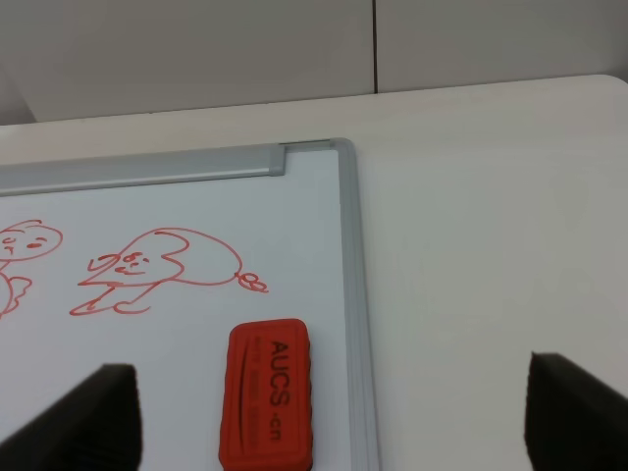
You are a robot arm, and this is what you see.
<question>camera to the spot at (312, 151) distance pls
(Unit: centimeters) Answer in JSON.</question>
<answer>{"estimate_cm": 59.1}</answer>
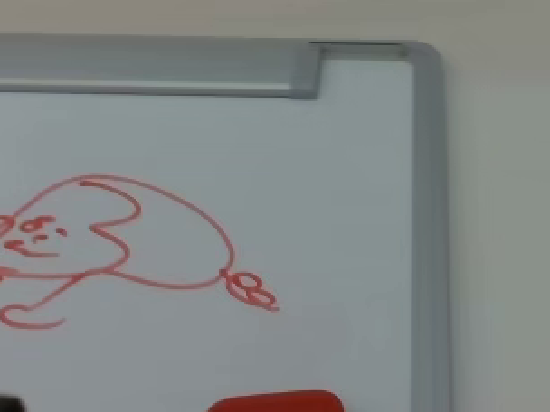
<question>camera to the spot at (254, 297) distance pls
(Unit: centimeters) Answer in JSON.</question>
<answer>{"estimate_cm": 50.7}</answer>
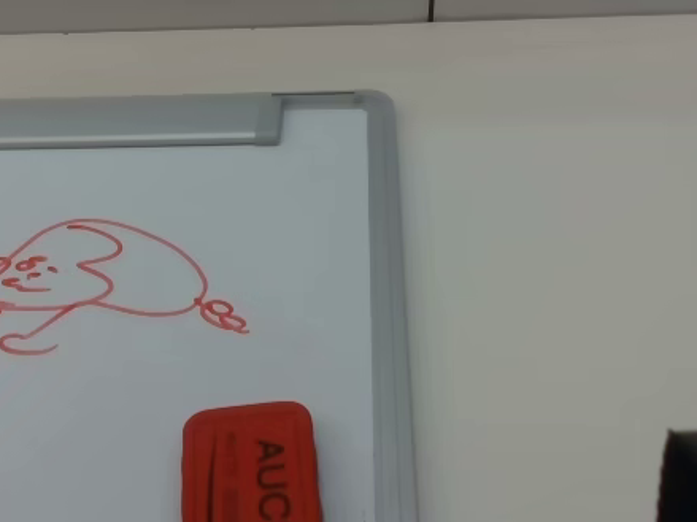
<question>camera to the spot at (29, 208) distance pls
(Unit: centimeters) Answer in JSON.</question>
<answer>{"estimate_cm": 53.9}</answer>
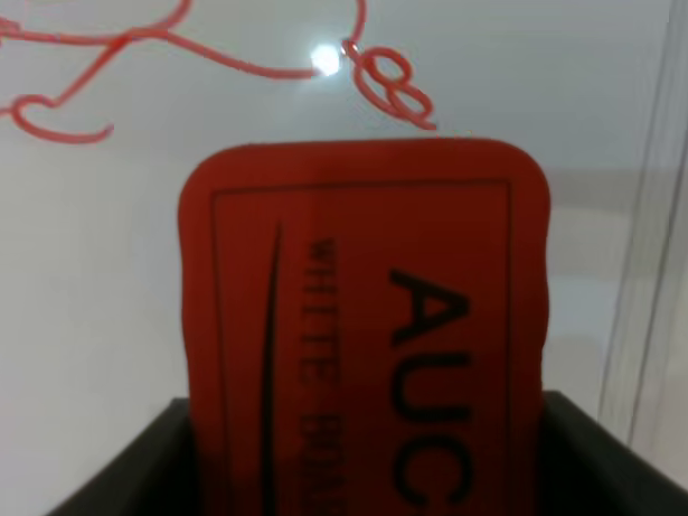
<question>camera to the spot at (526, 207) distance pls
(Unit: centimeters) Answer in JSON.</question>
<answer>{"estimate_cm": 9.9}</answer>
